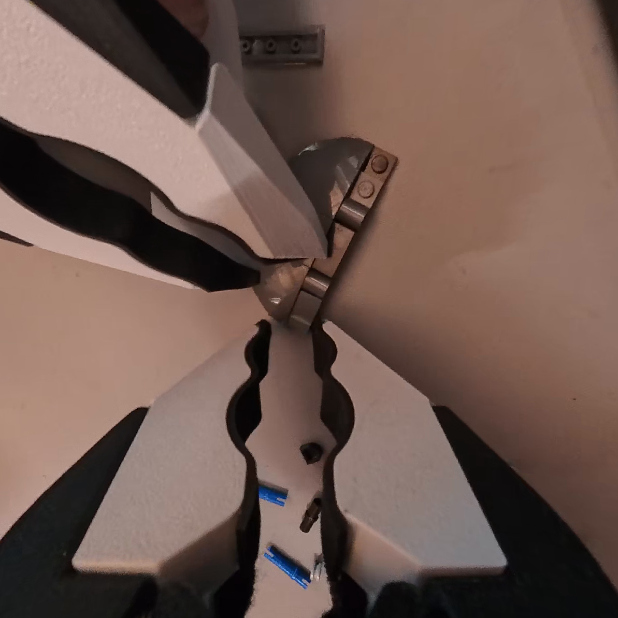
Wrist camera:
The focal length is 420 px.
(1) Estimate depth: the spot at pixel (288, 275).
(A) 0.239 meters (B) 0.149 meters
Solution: (B)
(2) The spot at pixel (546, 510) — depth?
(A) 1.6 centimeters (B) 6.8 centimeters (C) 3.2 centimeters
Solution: (B)
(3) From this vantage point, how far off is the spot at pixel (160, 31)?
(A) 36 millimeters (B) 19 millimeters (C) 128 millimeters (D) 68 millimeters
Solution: (D)
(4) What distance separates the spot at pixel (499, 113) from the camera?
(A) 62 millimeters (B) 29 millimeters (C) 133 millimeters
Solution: (C)
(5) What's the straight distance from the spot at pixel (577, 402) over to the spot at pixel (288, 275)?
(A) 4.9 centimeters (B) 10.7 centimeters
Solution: (B)
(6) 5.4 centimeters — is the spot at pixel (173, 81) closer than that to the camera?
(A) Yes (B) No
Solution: (B)
